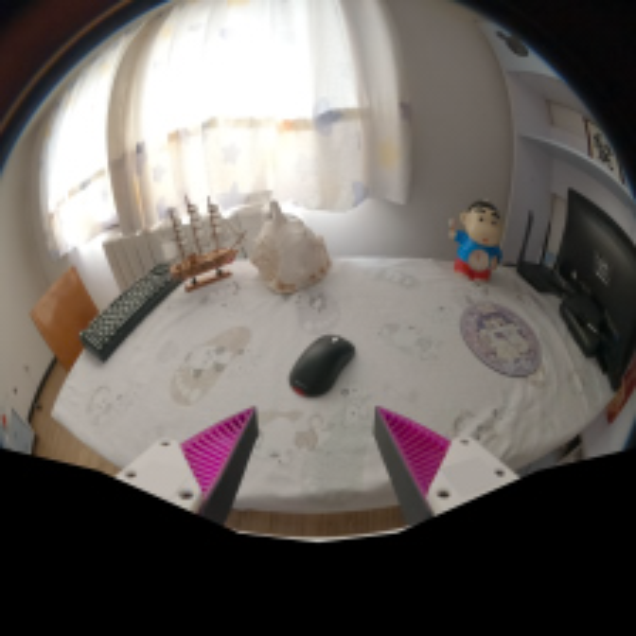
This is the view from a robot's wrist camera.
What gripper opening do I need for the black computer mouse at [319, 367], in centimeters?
5.6 centimeters
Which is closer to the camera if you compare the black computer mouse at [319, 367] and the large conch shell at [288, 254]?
the black computer mouse
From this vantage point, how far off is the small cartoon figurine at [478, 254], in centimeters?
54.1 centimeters
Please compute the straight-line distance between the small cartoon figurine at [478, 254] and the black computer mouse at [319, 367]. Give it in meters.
0.517 meters
